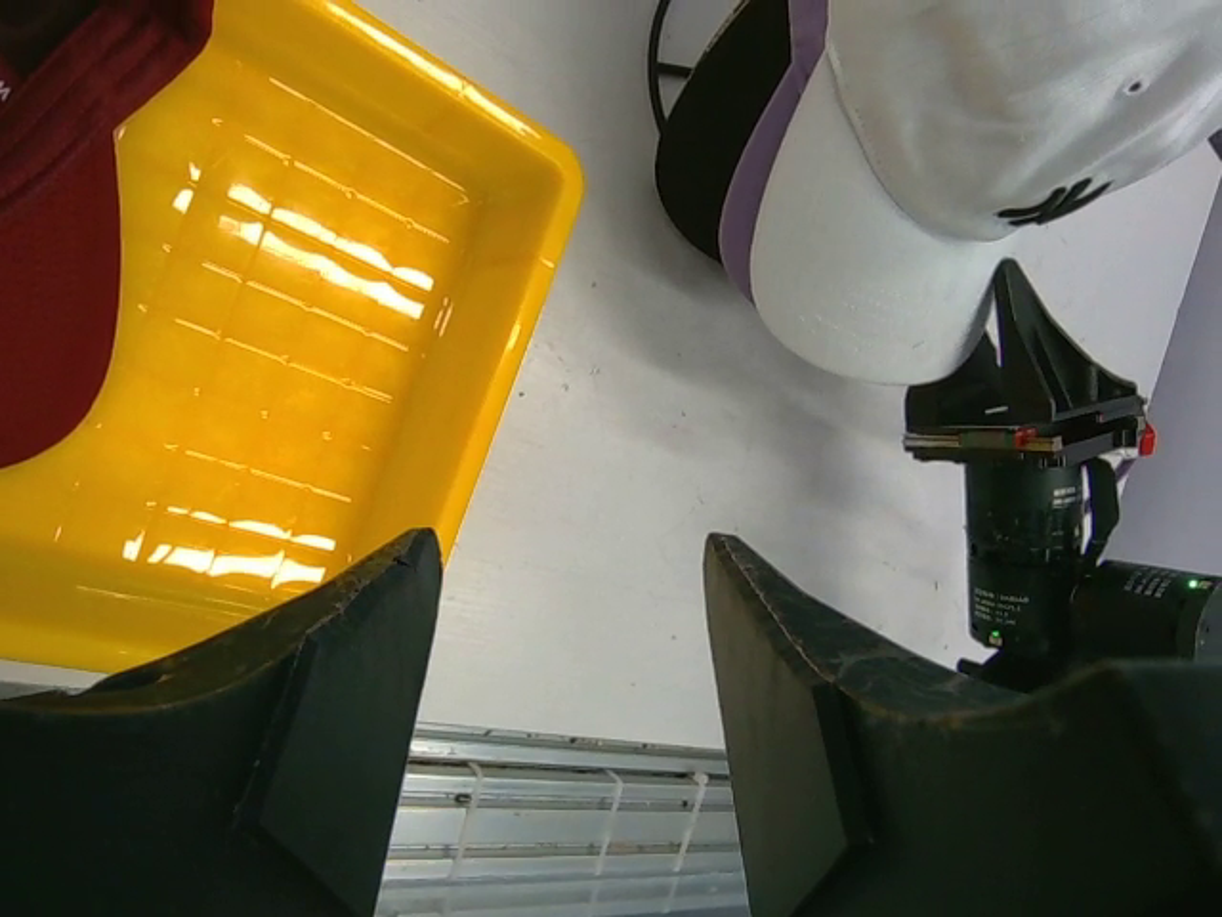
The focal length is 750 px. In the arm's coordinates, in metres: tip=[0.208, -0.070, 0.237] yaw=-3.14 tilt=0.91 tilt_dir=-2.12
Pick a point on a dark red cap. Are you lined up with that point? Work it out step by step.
Dark red cap: pixel (83, 62)
Going straight down, the gripper lands at: (306, 441)
Error right in the image ≈ -0.072 m
Error up in the image ≈ 0.140 m
Image right, in the arm's axes = (cos(yaw), sin(yaw)) = (cos(-3.14), sin(-3.14)) = (-1.000, -0.002)
Image up, in the arm's axes = (-sin(yaw), cos(yaw)) = (0.002, -1.000)
Move = error right · image right + error up · image up = -0.072 · (-1.000, -0.002) + 0.140 · (0.002, -1.000) = (0.072, -0.140) m
Goal = tip + move = (0.208, -0.070) + (0.072, -0.140) = (0.280, -0.210) m
Length of the move = √(0.072² + (-0.140)²) = 0.157 m
Lined up (within 0.02 m)? 0.157 ≥ 0.02, so no
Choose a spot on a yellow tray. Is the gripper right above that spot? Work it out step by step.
Yellow tray: pixel (346, 220)
Going straight down, the gripper lands at: (306, 441)
Error right in the image ≈ 0.020 m
Error up in the image ≈ 0.096 m
Image right, in the arm's axes = (cos(yaw), sin(yaw)) = (cos(-3.14), sin(-3.14)) = (-1.000, -0.002)
Image up, in the arm's axes = (-sin(yaw), cos(yaw)) = (0.002, -1.000)
Move = error right · image right + error up · image up = 0.020 · (-1.000, -0.002) + 0.096 · (0.002, -1.000) = (-0.020, -0.096) m
Goal = tip + move = (0.208, -0.070) + (-0.020, -0.096) = (0.188, -0.166) m
Length of the move = √((-0.020)² + (-0.096)²) = 0.098 m
Lined up (within 0.02 m)? 0.098 ≥ 0.02, so no
